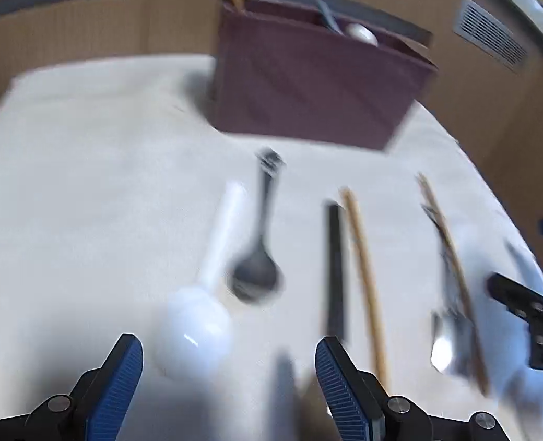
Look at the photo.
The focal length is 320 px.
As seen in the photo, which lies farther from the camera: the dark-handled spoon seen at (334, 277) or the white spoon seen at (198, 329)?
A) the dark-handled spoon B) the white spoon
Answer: A) the dark-handled spoon
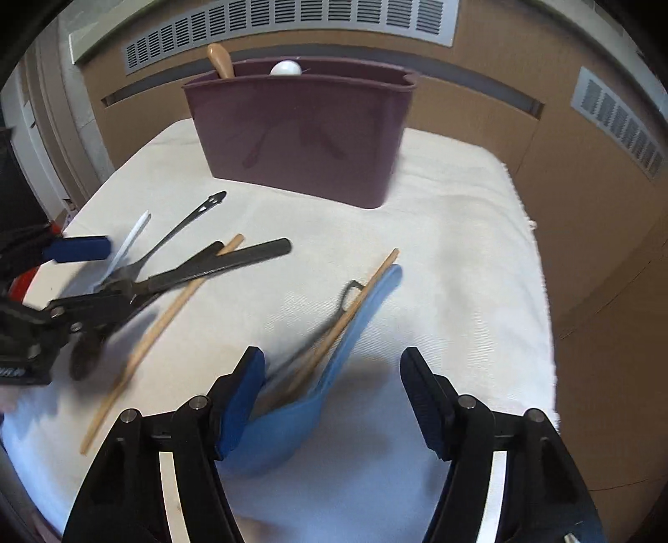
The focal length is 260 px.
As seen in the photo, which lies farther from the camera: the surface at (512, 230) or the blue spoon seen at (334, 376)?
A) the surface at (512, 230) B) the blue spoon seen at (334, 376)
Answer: A) the surface at (512, 230)
